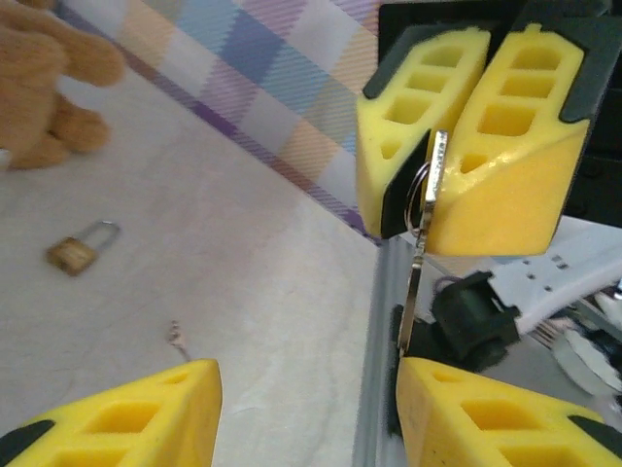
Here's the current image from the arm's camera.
How far does the small brass padlock at x=70, y=255 sit to either side of the jaws?
196 mm to the left.

Is the brown teddy bear at x=44, y=126 leftward or rightward of the gripper?
Left.

What's the along-axis gap between the gripper tips and the brown teddy bear at x=44, y=126?
289 mm.

Is the small brass padlock at x=70, y=255 beyond where the jaws end up after a 300 mm advance along their pointing direction? Write 1 for yes and 0 for no.
0

What's the image-vertical offset of the brown teddy bear at x=44, y=126 from the gripper's line in the wrist camera?
9 mm up.

